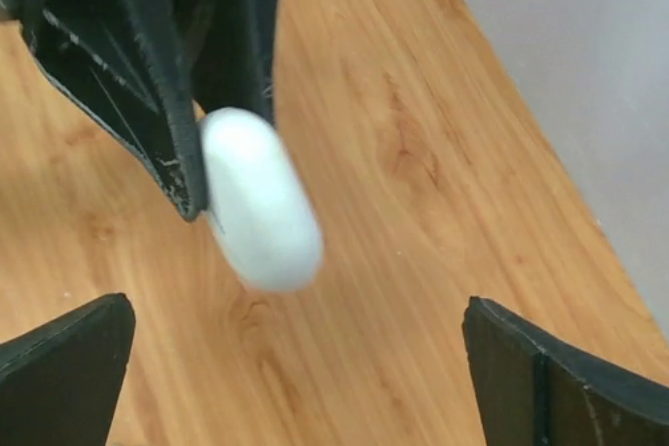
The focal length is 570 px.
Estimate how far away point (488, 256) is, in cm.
51.2
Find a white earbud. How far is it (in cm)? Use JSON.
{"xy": [260, 209], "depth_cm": 18.4}
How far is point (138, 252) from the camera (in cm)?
45.3
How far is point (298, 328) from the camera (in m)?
0.455
